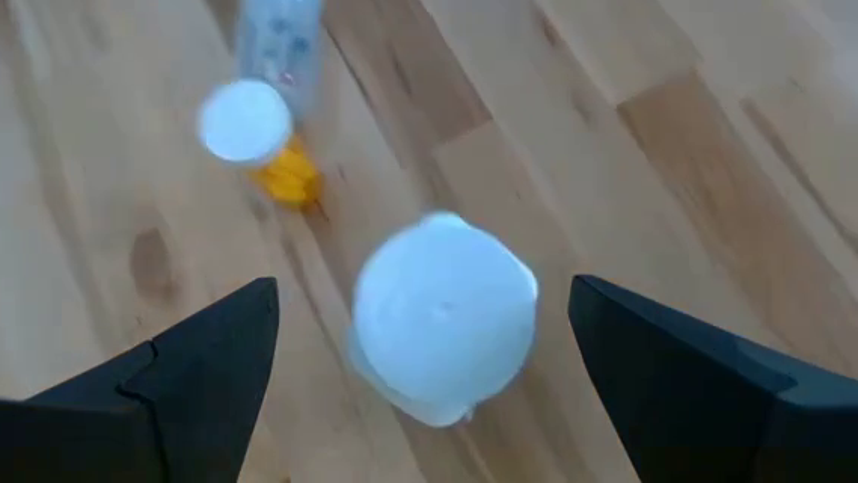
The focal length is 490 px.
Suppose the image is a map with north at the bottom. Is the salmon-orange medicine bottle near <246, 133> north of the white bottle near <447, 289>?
no
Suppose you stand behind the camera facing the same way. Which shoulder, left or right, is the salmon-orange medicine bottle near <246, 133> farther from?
right
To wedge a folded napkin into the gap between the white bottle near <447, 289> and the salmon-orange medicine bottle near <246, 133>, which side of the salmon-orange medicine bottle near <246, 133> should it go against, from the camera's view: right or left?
right
